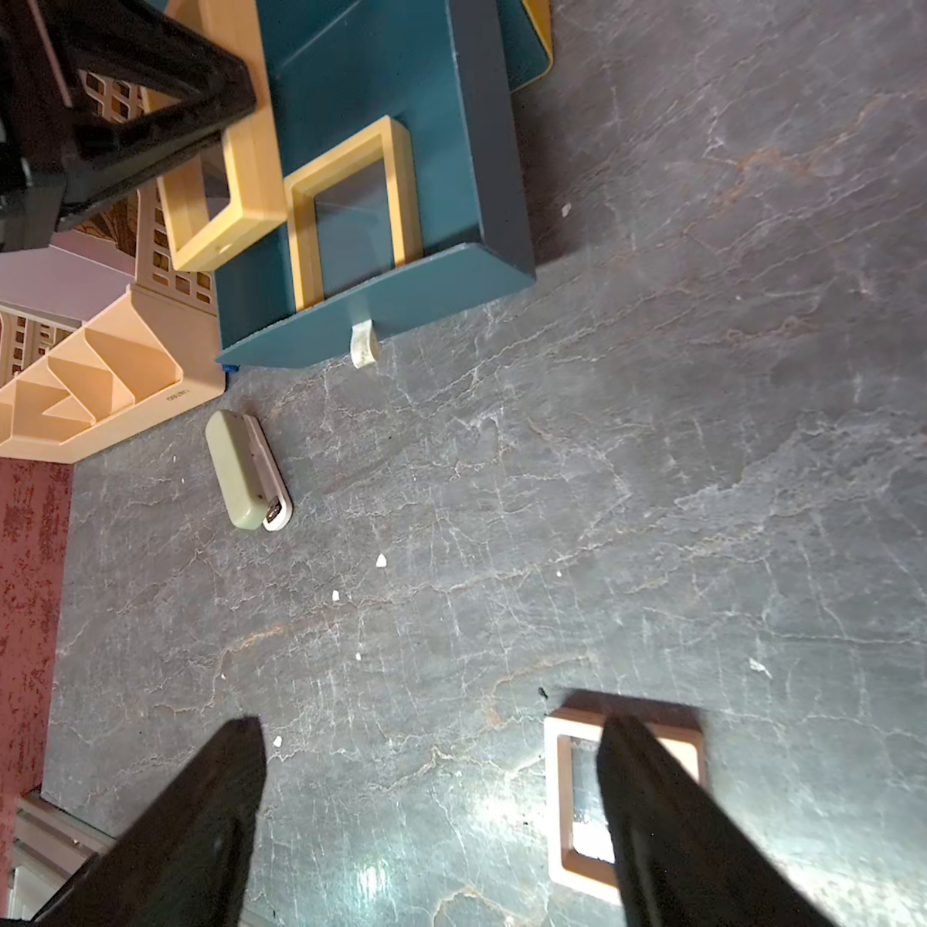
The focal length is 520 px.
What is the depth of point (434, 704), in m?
0.321
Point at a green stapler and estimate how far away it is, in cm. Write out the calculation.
Location: (245, 473)
Edge pixels: (217, 480), (275, 462)
Size in pixels = √((275 - 217)² + (480 - 462)²) = 61 px
True size ≈ 4.7 cm
Distance from the camera = focal length · true size / size in pixels = 520 · 4.7 / 61 = 40.1 cm
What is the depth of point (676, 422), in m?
0.263
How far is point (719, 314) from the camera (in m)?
0.259
